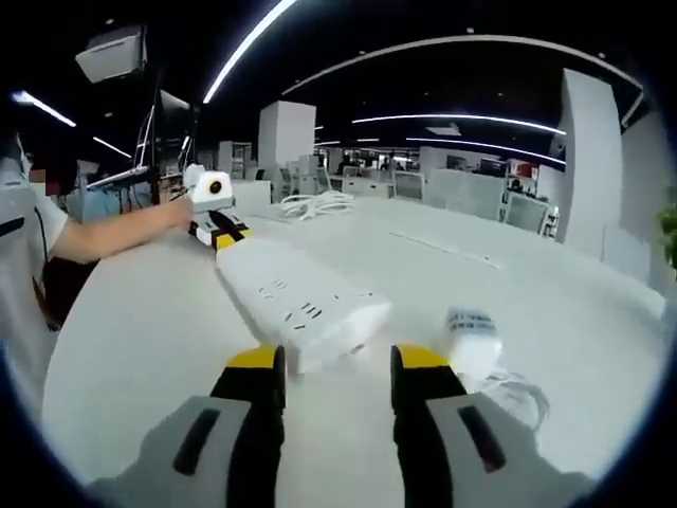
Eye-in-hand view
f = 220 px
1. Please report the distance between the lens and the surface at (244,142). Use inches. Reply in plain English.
The estimated depth of the surface at (244,142) from the camera is 192.1 in.
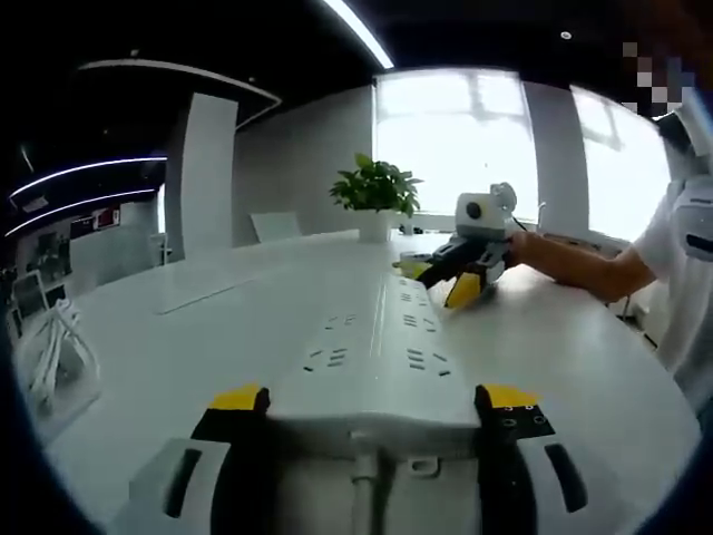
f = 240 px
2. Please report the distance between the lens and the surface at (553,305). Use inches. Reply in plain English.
The estimated depth of the surface at (553,305) from the camera is 9.0 in.
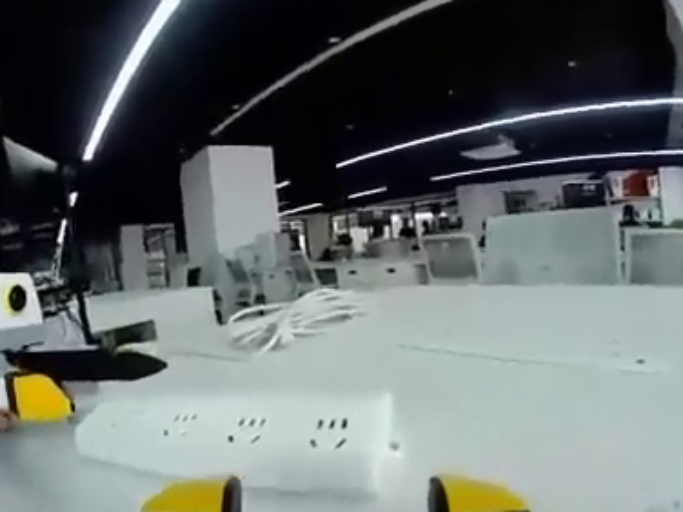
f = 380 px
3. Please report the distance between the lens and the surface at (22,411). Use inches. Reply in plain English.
The estimated depth of the surface at (22,411) from the camera is 6.3 in.
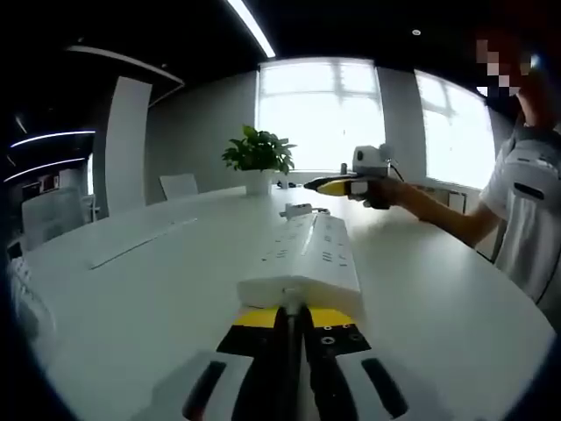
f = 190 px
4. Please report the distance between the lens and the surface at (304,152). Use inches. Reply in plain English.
The estimated depth of the surface at (304,152) from the camera is 97.5 in.
